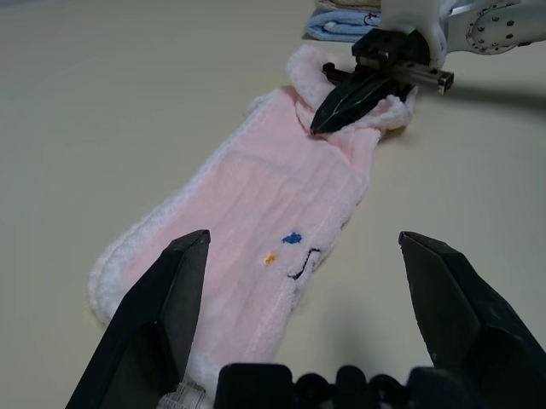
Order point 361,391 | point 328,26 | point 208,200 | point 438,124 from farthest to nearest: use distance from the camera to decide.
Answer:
1. point 328,26
2. point 438,124
3. point 208,200
4. point 361,391

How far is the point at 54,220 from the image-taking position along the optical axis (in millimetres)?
234

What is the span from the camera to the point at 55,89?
40.7 cm

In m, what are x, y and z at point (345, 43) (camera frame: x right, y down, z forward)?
(0.109, -0.246, 0.503)

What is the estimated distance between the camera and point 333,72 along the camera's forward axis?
321mm

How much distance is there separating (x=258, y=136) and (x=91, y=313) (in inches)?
6.91

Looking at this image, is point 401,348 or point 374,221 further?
point 374,221

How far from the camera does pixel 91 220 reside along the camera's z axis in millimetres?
233

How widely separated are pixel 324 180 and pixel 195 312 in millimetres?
157

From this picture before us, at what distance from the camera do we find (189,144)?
0.30 meters

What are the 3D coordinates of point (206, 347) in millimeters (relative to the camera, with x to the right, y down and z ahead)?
(-30, 64, 155)

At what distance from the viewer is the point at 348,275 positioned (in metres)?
0.19

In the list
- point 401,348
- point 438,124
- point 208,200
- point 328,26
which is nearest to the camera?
point 401,348

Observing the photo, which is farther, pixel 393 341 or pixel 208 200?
pixel 208 200

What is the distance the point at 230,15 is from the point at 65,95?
38.8 cm

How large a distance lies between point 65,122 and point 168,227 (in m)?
0.23

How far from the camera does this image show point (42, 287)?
0.631 ft

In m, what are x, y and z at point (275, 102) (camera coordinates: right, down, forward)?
(0.003, -0.099, 0.316)

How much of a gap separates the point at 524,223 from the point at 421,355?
12.6 centimetres

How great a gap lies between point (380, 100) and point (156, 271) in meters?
0.25

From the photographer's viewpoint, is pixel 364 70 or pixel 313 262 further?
pixel 364 70

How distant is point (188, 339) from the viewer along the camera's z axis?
0.09 meters

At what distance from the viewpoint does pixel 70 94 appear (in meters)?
0.40
